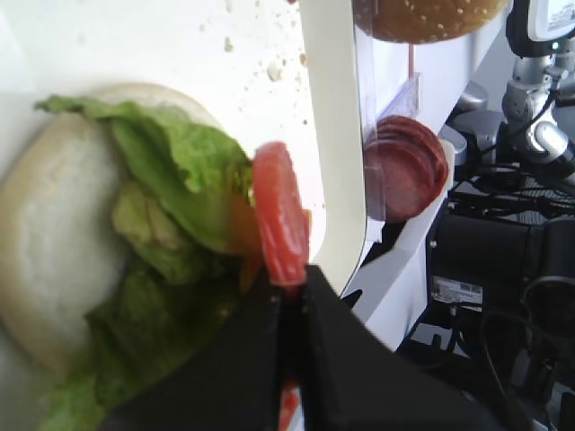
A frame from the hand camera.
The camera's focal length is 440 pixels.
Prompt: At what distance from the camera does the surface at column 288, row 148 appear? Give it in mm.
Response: 224 millimeters

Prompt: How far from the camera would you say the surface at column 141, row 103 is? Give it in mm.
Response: 120 millimeters

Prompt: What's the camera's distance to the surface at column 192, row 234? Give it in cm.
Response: 11.1 centimeters

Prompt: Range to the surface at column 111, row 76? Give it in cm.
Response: 12.9 centimeters

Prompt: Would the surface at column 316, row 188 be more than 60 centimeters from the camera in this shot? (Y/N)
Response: N

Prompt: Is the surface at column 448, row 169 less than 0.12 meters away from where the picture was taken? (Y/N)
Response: N

